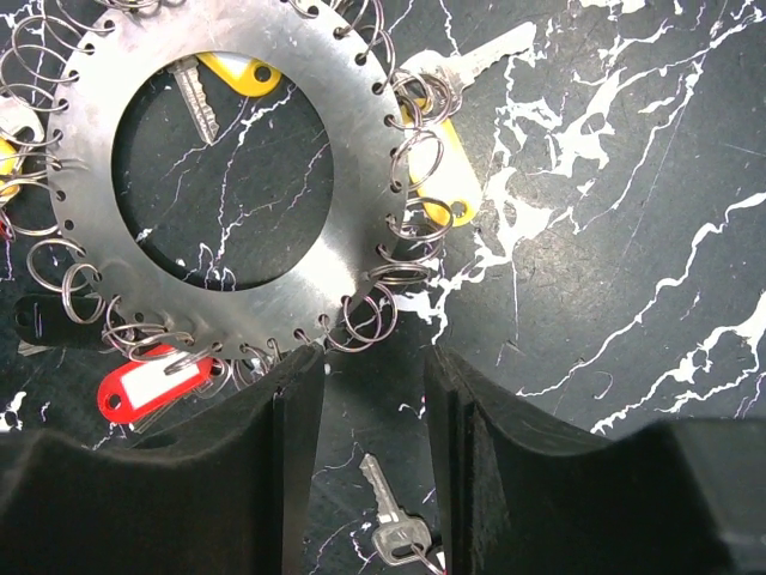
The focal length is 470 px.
**Which direction, as seen by the camera, would carry the yellow tag seen at (254, 78) toward the red tag seen at (137, 388) rather than away from it: left or right?**
left

**When swapping the yellow tag seen at (254, 78) and the red tag seen at (137, 388), which object travels toward the left of the frame: the yellow tag seen at (254, 78) or the red tag seen at (137, 388)?**
the yellow tag

**If the photo were flipped upside down, which of the red tag seen at (137, 388) or the key seen at (184, 71) would end up nearer the bottom edge?**
the key

